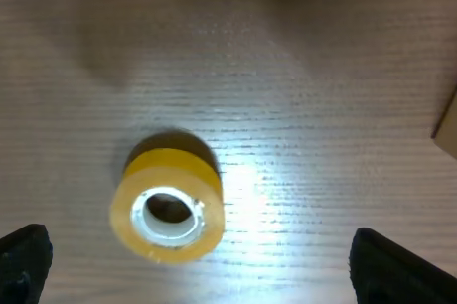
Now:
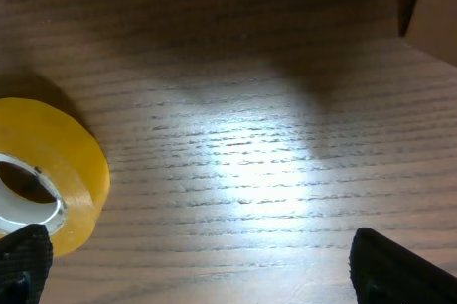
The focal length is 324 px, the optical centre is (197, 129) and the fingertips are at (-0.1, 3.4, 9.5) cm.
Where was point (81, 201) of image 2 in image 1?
[217, 217]
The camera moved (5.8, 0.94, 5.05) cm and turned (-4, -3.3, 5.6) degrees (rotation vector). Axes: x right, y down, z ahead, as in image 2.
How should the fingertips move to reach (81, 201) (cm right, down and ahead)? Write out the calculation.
Match in image 1: (217, 217)
Lens distortion: small
Corrected for the turn = (217, 217) rotated by (4, 3.3, -5.6) degrees = (243, 190)
Shift in x = 243 - 81 = 162 px
Pixels from centre = 243 - 197 = 46 px
Depth = (focal length * move right - pixels from centre * move ahead) / shift = (324 * 5.8 - 46 * 5.05) / 162 = (1879.2 - 232.3) / 162 = 1646.9 / 162 = 10.2 cm
Right of the camera = (x - centre x) * depth / focal length = (81 - 197) * 10.2 / 324 = -3.7 cm
Down from the camera = (y - centre y) * depth / focal length = (201 - 129) * 10.2 / 324 = 2.3 cm
Offset = (right, down, depth) - fingertips = (-3.7, 2.3, 10.2) - (-0.1, 3.4, 9.5) = (-3.6, -1.1, 0.7) cm
Would the fingertips close on that exact spot? maybe
